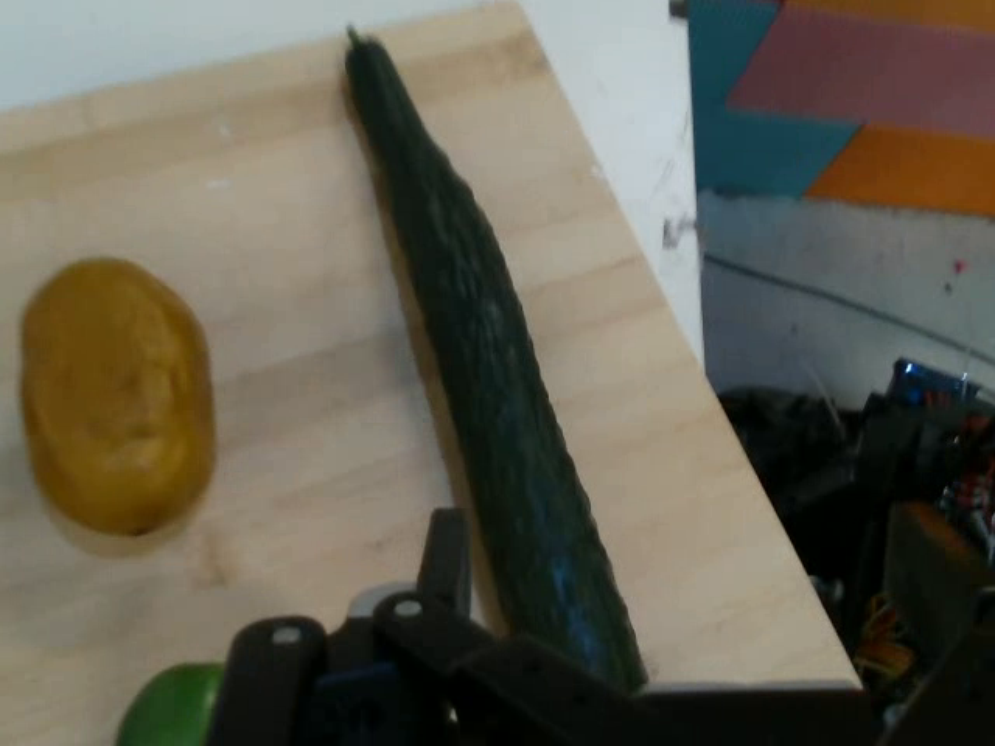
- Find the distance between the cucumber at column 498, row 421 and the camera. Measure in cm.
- Approximately 31.7 centimetres
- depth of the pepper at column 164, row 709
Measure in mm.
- Approximately 254 millimetres
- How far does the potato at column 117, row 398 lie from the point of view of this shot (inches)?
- Approximately 11.1 inches
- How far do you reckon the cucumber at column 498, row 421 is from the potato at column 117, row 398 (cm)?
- Approximately 11.9 centimetres
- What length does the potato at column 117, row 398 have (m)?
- Approximately 0.089 metres
